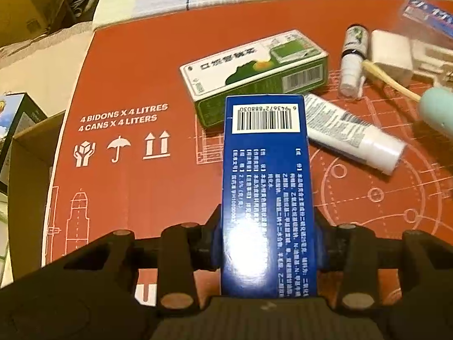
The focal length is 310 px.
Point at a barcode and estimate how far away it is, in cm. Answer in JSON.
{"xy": [265, 118], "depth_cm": 14.0}
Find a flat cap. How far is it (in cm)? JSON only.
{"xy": [384, 151], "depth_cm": 21.2}
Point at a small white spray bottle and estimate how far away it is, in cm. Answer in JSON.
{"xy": [353, 62], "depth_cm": 26.9}
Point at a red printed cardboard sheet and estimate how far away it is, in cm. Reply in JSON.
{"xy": [119, 73], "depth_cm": 29.4}
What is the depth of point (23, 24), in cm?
76.0
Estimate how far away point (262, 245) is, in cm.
11.4
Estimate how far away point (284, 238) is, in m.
0.115
